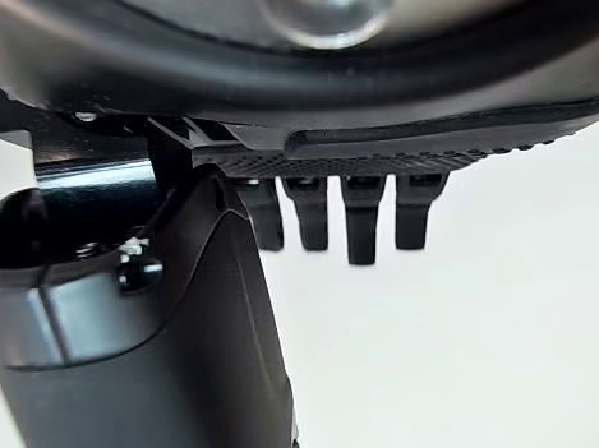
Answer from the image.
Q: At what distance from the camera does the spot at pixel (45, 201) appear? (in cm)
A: About 6.5 centimetres.
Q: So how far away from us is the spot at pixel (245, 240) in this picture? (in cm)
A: Approximately 8.2 centimetres.
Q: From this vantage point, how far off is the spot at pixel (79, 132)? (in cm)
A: Roughly 6.4 centimetres.
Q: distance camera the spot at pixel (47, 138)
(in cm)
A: It's 6.4 centimetres away.
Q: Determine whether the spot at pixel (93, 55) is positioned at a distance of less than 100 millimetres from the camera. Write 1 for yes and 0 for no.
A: 1
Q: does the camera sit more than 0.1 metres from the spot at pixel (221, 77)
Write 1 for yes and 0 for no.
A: 0
